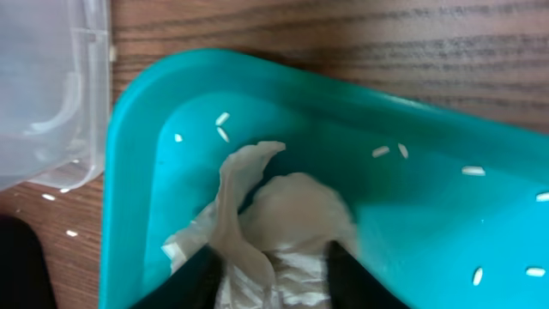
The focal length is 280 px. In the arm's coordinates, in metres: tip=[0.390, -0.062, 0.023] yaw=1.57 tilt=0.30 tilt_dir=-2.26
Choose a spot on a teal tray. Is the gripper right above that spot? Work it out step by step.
Teal tray: at (449, 222)
Where the gripper would land: (272, 253)
Offset right in the picture ≈ 0.062 m
Offset up in the picture ≈ 0.006 m
Picture right, in the arm's axes = (cos(yaw), sin(yaw)) = (cos(1.57), sin(1.57)) = (0.001, 1.000)
Picture up, in the arm's axes = (-sin(yaw), cos(yaw)) = (-1.000, 0.001)
Move = offset right * picture right + offset up * picture up = 0.062 * (0.001, 1.000) + 0.006 * (-1.000, 0.001) = (-0.006, 0.062) m
Target = tip + move = (0.390, -0.062) + (-0.006, 0.062) = (0.384, 0.000) m
Distance to move = sqrt((-0.006)^2 + 0.062^2) = 0.062 m
Lined up (within 0.02 m)? 0.062 >= 0.02, so no
